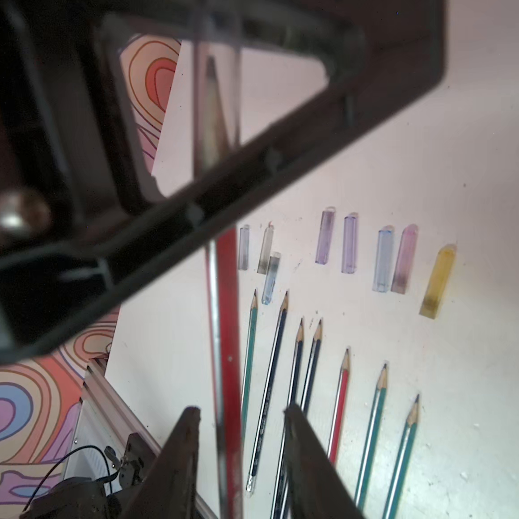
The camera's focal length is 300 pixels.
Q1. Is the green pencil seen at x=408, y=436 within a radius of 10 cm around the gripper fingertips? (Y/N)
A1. N.

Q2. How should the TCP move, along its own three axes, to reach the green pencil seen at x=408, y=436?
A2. Right by 11.8 cm, down by 12.1 cm, forward by 7.6 cm.

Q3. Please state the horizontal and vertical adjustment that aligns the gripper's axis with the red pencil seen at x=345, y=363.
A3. Right by 8.5 cm, down by 10.8 cm.

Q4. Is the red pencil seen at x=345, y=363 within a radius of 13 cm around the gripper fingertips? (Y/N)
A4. N.

